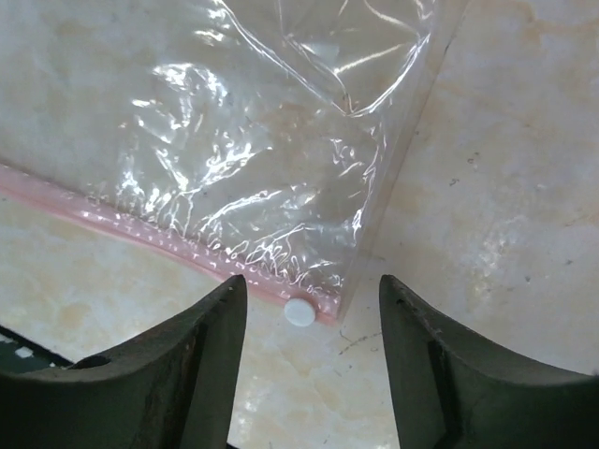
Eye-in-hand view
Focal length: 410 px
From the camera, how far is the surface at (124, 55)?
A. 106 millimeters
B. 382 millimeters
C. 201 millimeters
C. 201 millimeters
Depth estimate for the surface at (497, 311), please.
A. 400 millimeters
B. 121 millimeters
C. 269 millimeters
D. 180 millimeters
D. 180 millimeters
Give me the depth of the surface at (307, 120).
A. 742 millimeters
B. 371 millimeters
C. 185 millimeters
C. 185 millimeters
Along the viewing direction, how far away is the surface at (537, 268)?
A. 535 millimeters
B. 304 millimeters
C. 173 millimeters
C. 173 millimeters
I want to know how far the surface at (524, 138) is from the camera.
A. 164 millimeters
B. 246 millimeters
A. 164 millimeters
